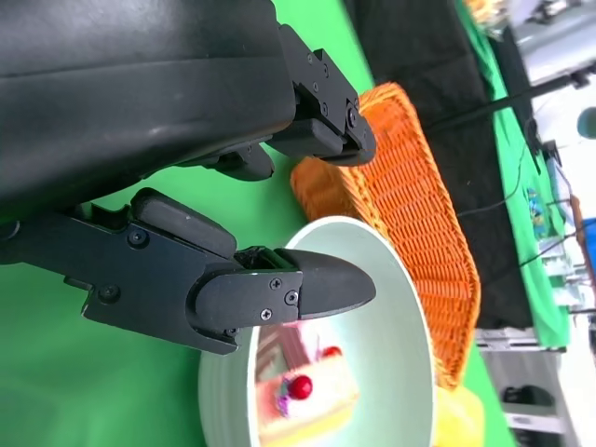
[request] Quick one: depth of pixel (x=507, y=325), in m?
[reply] 1.009
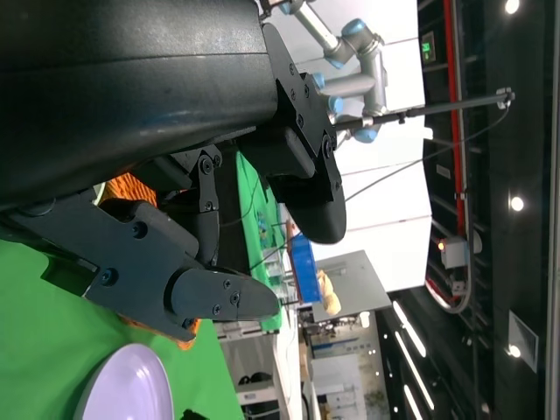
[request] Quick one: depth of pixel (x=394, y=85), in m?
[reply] 1.969
